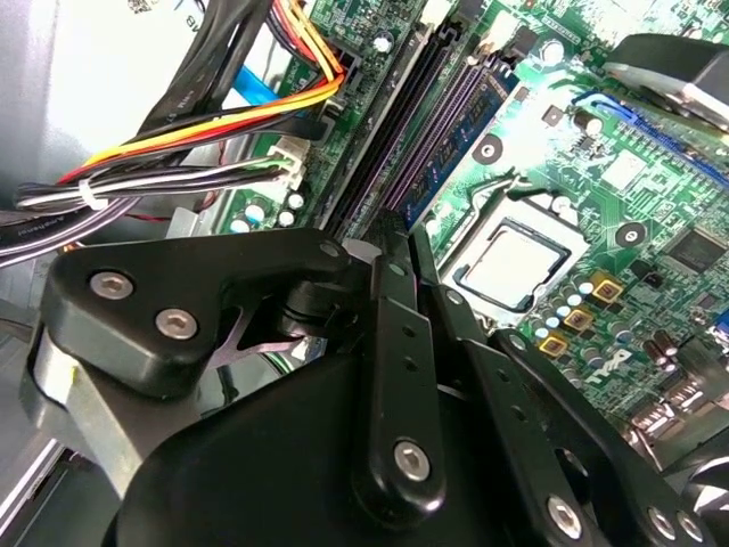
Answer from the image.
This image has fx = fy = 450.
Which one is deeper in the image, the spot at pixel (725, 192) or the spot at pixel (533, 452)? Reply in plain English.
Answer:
The spot at pixel (725, 192) is further away.
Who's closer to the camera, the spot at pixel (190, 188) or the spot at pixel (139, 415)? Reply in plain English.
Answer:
The spot at pixel (139, 415) is closest.
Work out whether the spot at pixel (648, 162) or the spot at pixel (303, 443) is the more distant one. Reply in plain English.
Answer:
That's the spot at pixel (648, 162).
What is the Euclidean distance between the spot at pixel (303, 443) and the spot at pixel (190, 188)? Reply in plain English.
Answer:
Straight line: 96 mm.
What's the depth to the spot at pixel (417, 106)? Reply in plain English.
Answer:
Roughly 163 mm.
